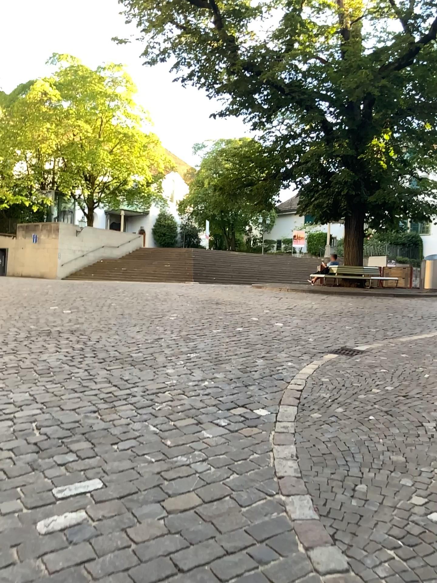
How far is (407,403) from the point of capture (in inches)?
164

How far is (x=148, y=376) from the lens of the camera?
491cm

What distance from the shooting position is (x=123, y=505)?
2.52 meters

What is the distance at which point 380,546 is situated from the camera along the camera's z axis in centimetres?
229

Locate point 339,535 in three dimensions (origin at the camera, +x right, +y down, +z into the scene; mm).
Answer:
(603, 1241, 2400)

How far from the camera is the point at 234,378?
4.96 m

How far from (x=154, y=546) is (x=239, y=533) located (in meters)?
0.42

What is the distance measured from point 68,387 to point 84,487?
1.86 m

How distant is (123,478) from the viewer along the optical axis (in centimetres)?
281

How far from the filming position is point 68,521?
2342 millimetres

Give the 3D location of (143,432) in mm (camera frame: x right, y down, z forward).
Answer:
(-536, 1066, 3494)

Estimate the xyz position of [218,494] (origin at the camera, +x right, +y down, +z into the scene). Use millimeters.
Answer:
(5, 1170, 2707)

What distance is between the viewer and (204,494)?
2.70m

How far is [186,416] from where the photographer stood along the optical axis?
12.7 feet
